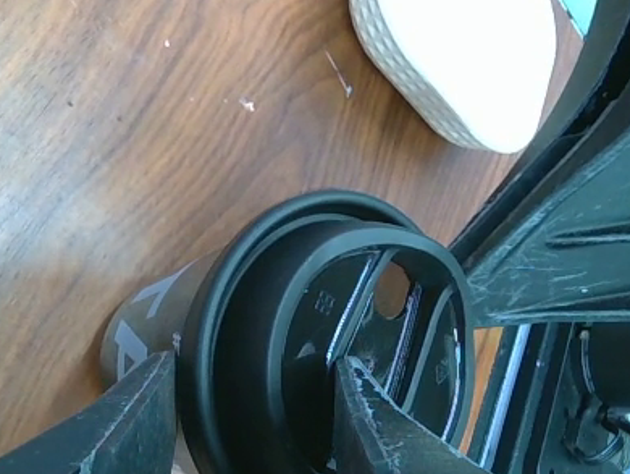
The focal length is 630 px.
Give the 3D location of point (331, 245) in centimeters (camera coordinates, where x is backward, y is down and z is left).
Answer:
(-13.8, 0.2, -0.4)

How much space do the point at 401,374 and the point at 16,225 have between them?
0.423 feet

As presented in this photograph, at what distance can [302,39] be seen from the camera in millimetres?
288

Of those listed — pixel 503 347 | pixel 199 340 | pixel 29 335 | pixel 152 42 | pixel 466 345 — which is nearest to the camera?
pixel 199 340

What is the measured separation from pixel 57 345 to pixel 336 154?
5.98 inches

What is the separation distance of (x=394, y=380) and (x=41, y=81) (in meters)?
0.150

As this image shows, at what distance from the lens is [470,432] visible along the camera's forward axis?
1.131 ft

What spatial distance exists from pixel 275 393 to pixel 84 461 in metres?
0.050

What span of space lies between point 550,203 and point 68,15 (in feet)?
0.554

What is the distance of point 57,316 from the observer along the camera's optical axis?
0.661 ft

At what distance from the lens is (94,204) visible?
0.215 m

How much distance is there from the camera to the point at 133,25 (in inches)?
9.17

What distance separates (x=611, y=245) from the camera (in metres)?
0.170

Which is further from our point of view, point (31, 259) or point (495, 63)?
point (495, 63)

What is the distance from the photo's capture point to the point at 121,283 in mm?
218

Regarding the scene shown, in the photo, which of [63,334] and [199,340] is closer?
[199,340]

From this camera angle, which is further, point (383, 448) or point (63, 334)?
point (63, 334)

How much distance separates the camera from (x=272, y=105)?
0.272m

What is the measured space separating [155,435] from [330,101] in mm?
212

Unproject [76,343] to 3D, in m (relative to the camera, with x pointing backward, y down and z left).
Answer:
(-0.204, 0.035, 0.079)

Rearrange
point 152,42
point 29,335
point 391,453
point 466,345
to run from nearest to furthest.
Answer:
point 391,453 < point 466,345 < point 29,335 < point 152,42

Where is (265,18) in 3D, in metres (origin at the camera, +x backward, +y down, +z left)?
(-0.276, -0.094, 0.022)

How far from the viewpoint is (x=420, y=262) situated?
6.08 inches
